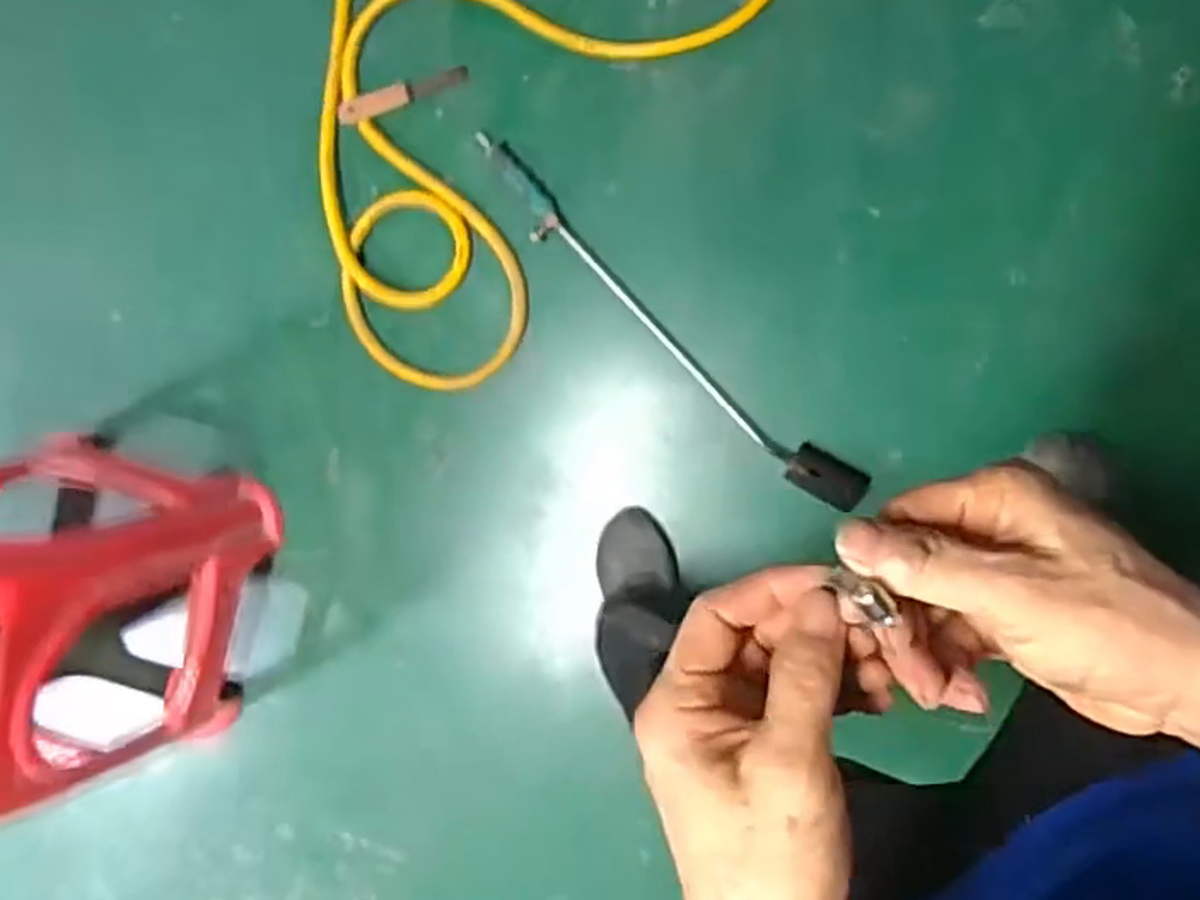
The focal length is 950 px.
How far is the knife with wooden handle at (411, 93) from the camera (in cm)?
128.0
